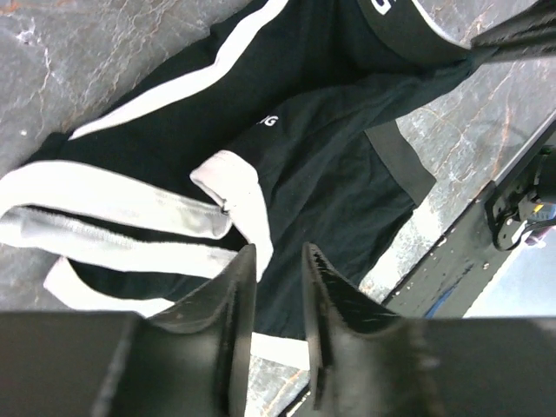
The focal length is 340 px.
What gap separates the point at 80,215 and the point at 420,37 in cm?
19.1

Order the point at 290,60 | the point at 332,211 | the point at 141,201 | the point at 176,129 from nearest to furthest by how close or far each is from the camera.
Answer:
1. the point at 141,201
2. the point at 176,129
3. the point at 290,60
4. the point at 332,211

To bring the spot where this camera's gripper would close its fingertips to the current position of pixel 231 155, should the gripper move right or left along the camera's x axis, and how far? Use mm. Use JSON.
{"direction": "left", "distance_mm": 22}

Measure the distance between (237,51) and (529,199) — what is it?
0.38 m

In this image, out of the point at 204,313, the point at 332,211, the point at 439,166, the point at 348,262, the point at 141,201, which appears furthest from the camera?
the point at 439,166

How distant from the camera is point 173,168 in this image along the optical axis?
16.5cm

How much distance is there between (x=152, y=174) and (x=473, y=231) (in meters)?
0.34

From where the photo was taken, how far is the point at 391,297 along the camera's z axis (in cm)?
31.0

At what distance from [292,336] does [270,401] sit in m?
0.06

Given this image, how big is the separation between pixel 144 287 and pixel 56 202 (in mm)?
61

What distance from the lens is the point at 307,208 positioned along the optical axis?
0.746ft

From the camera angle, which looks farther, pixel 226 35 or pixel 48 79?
pixel 226 35

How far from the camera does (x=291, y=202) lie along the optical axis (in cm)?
18.9

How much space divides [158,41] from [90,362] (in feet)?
0.56

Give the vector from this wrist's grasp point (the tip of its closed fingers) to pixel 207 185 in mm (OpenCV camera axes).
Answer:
(-32, -29, 1)

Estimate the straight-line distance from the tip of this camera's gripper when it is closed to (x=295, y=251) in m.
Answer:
0.08

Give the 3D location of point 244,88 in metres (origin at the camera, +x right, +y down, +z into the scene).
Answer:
(-0.021, -0.066, 0.184)

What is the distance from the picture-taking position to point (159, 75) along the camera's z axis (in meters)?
0.16

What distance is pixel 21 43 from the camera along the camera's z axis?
5.44 inches

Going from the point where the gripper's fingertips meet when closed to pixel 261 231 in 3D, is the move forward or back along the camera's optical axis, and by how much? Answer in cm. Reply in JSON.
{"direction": "forward", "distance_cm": 2.2}

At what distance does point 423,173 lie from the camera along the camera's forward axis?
0.29 metres

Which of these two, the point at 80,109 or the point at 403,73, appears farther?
the point at 403,73

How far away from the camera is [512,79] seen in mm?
342

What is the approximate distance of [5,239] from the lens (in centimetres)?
13.9

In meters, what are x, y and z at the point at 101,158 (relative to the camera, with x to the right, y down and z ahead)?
(-0.077, -0.022, 0.143)

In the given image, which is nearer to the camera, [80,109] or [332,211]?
[80,109]

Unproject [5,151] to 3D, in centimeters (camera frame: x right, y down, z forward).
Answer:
(-11.7, -2.5, 14.3)
